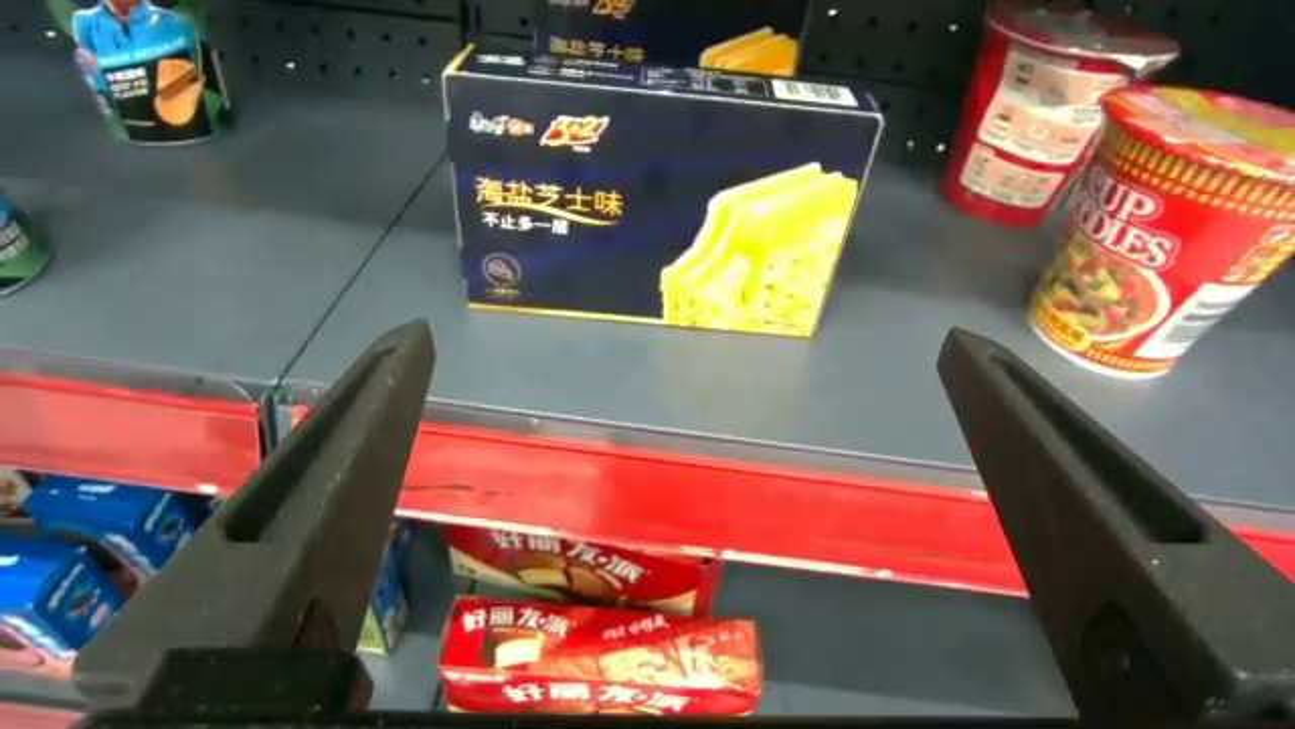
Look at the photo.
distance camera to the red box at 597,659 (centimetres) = 48.8
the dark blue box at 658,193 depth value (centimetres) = 25.3
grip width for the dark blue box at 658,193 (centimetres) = 10.3
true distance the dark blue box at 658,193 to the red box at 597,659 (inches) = 14.6
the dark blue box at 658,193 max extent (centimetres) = 15.5
